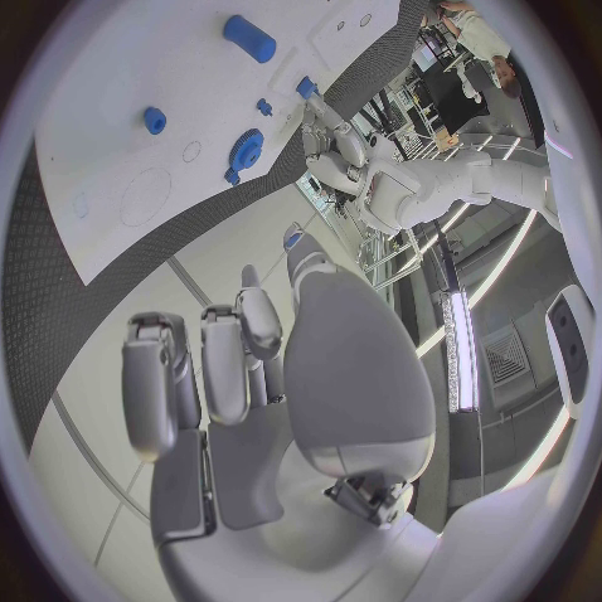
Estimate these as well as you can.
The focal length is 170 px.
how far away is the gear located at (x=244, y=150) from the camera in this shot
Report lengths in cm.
20.4 centimetres.

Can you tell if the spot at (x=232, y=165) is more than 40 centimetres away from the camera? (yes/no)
No.

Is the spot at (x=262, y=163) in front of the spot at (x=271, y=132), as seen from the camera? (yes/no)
No.

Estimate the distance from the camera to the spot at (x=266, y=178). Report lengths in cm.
41.8 centimetres.

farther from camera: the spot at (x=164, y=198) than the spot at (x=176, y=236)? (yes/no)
No.

